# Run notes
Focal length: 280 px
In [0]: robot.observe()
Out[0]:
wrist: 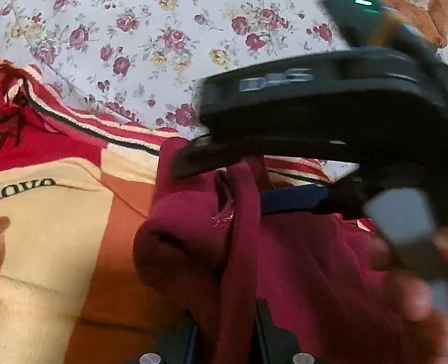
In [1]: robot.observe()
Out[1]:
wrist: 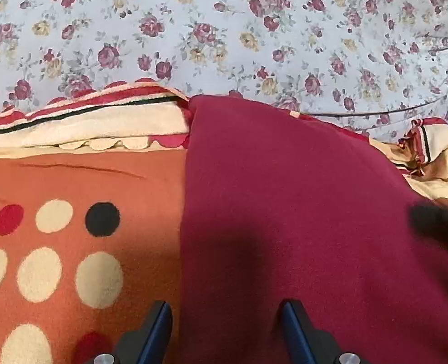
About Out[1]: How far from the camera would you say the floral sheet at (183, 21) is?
Its depth is about 0.297 meters.

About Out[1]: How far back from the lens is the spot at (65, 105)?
That's 0.275 meters.

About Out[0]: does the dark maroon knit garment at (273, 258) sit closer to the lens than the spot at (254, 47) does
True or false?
True.

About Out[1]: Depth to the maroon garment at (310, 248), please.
It's roughly 0.139 meters from the lens.

